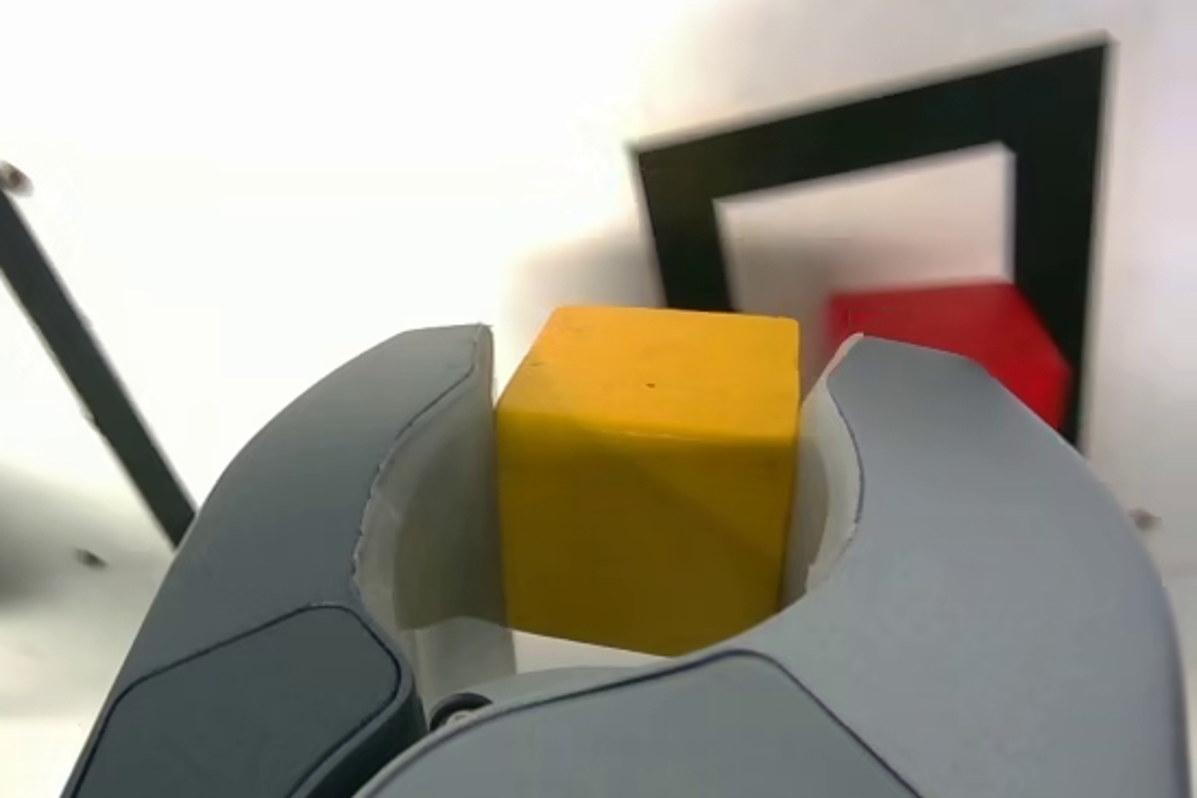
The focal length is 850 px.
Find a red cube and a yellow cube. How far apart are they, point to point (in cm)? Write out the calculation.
Red cube: pixel (986, 323), depth ≈ 18.3 cm
Yellow cube: pixel (609, 520), depth ≈ 11.5 cm
Difference in the image plane ≈ 9.7 cm
Depth difference = 18.3 - 11.5 = 6.8 cm
Straight-line distance = √(difference in the image plane² + depth difference²) = √(9.7² + 6.8²) = 11.8 cm
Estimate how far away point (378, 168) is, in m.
0.214
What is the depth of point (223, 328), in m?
0.251
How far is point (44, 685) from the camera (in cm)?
38.0
